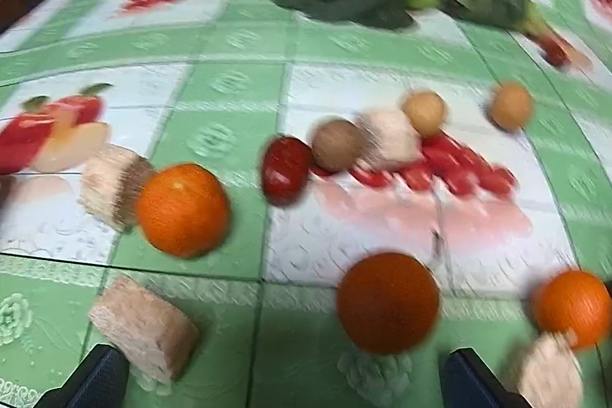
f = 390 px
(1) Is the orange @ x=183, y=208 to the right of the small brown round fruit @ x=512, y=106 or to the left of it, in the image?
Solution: left
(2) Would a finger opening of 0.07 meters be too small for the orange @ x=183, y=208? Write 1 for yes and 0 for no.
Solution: 0
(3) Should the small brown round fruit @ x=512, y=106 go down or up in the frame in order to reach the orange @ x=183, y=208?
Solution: down
